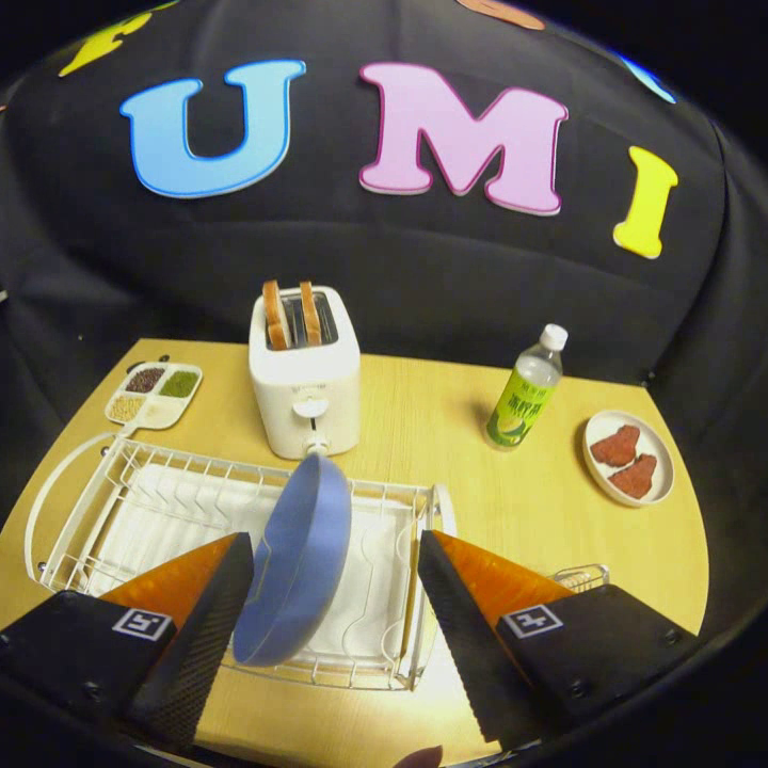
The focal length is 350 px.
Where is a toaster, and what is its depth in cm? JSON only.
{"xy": [306, 377], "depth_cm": 36.0}
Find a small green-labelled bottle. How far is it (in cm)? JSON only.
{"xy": [533, 380], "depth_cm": 37.8}
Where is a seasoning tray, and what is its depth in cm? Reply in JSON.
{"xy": [149, 409], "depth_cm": 51.4}
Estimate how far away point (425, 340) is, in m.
0.678
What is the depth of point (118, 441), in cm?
39.4
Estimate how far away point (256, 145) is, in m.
0.394
